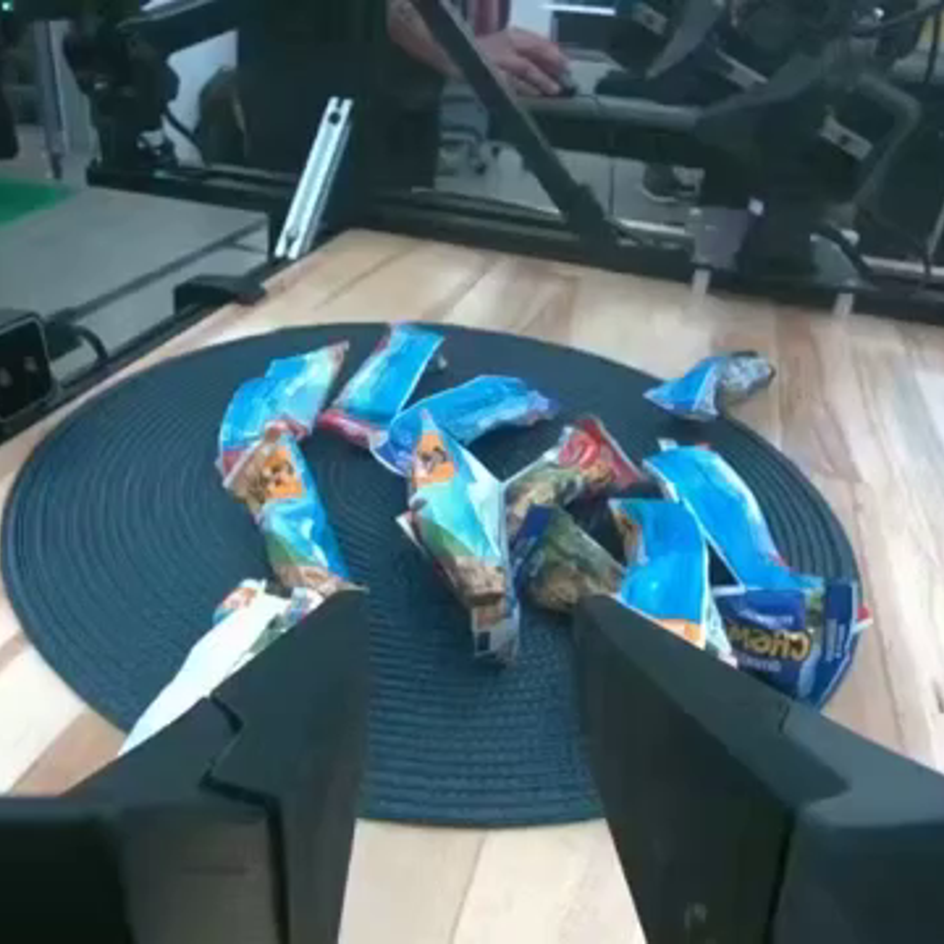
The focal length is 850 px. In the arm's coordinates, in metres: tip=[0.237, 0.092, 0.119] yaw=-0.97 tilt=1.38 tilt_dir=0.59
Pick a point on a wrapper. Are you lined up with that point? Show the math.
Wrapper: pixel (376, 394)
Spot straight below the gripper: below the picture
Error right in the picture ≈ -0.010 m
Error up in the picture ≈ 0.302 m
Picture right, in the arm's axes = (cos(yaw), sin(yaw)) = (cos(-0.97), sin(-0.97)) = (0.565, -0.825)
Picture up, in the arm's axes = (-sin(yaw), cos(yaw)) = (0.825, 0.565)
Move = error right × picture right + error up × picture up = -0.010 × (0.565, -0.825) + 0.302 × (0.825, 0.565) = (0.243, 0.179) m
Goal = tip + move = (0.237, 0.092) + (0.243, 0.179) = (0.480, 0.271) m
Length of the move = √(0.243² + 0.179²) = 0.302 m
Lined up (within 0.02 m)? 0.302 ≥ 0.02, so no
